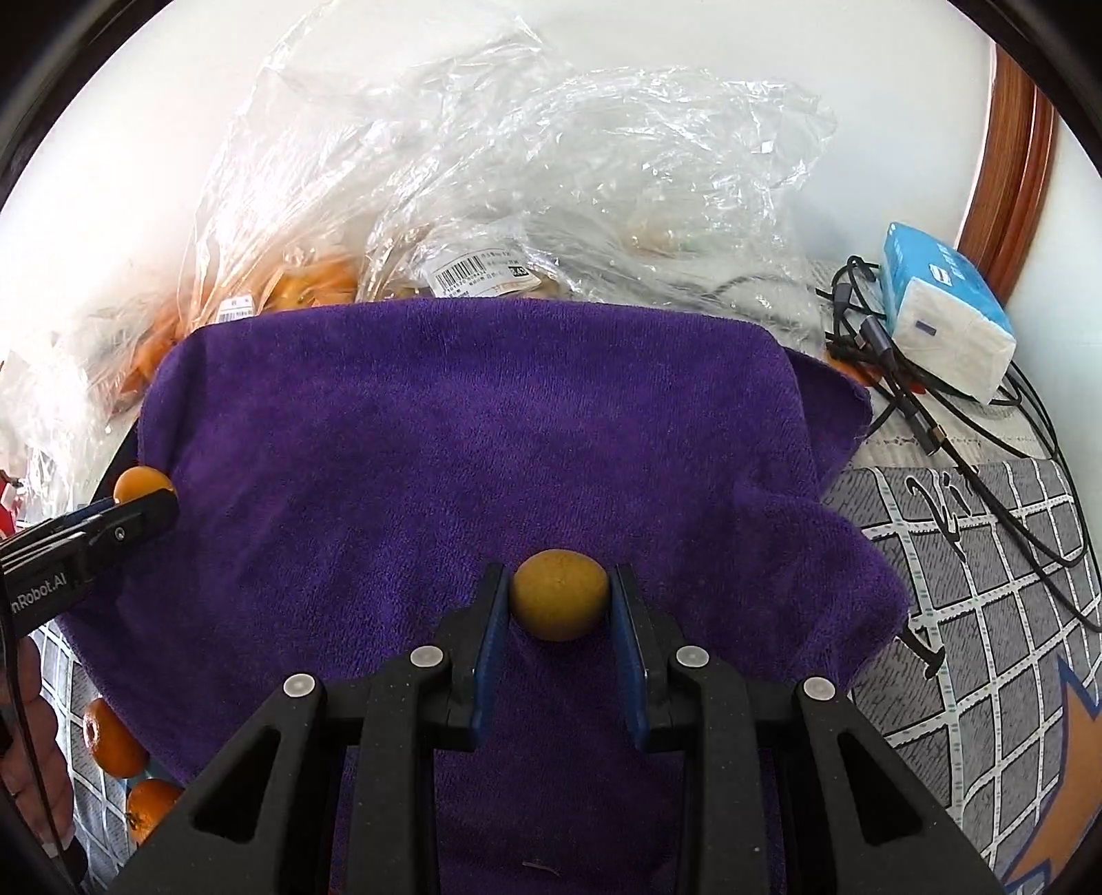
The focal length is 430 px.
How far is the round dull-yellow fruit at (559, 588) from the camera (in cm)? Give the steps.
True size ≈ 2.5 cm
Endpoints: (559, 549), (559, 641)
Size in pixels = 641 − 549 = 92 px
Depth = focal length × true size / size in pixels = 430 × 2.5 / 92 = 11.7 cm
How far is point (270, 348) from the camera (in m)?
0.186
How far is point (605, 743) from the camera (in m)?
0.099
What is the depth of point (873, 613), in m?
0.082
